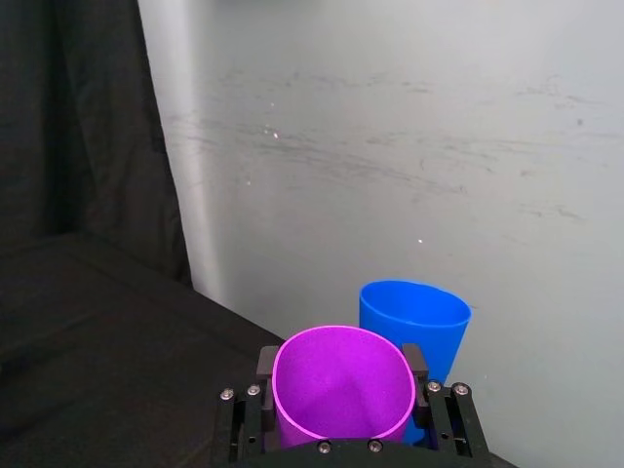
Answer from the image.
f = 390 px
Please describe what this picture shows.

The picture shows a robotic gripper around a purple cup, with a blue cup behind it, a scuffed grey wall and dark fabric at the left.

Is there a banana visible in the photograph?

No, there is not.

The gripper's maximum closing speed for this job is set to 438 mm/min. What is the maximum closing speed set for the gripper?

The maximum closing speed is set to 438 mm/min.

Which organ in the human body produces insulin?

The pancreas produces insulin.

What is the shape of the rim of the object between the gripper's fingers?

The rim is round.

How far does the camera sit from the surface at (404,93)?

about 0.581 m

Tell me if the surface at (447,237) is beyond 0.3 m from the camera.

yep

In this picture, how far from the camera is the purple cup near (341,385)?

about 0.170 m

